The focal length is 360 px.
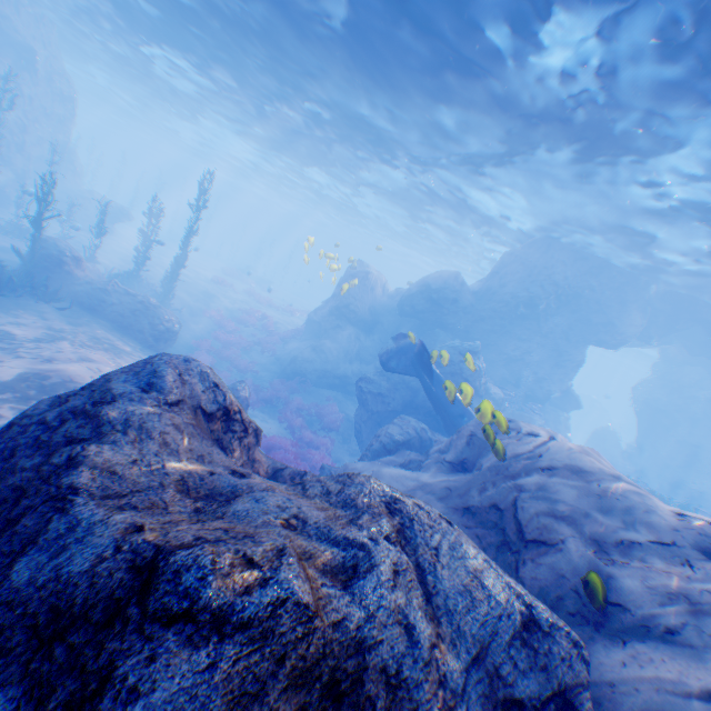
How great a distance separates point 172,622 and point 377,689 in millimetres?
1246

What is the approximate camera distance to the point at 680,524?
187 inches

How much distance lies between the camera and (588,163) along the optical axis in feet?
42.6

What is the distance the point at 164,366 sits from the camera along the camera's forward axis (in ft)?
13.0

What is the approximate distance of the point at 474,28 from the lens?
948 centimetres

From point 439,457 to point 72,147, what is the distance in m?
38.6

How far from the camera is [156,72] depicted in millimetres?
24922

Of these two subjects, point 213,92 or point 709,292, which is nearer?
point 709,292

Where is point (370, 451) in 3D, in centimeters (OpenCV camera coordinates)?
(48, 306, 1130)

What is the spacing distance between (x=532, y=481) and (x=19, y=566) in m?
6.09

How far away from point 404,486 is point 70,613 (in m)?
6.43

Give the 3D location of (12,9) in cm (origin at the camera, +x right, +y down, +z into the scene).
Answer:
(-2082, -2102, 2159)

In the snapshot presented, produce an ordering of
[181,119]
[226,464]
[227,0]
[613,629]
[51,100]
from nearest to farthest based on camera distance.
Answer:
[226,464] < [613,629] < [227,0] < [51,100] < [181,119]

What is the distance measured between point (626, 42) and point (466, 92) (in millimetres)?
5128

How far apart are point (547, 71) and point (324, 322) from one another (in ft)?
55.5

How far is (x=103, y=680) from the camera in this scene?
56.3 inches

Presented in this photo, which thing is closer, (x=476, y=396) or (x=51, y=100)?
(x=476, y=396)

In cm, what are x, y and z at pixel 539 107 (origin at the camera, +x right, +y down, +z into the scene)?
(583, -787, 1127)

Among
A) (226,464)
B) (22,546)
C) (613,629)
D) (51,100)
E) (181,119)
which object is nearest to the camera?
(22,546)

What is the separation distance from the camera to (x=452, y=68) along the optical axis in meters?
11.3

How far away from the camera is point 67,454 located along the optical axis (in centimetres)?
267

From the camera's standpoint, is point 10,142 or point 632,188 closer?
point 632,188

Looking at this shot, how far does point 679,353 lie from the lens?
27.0 m
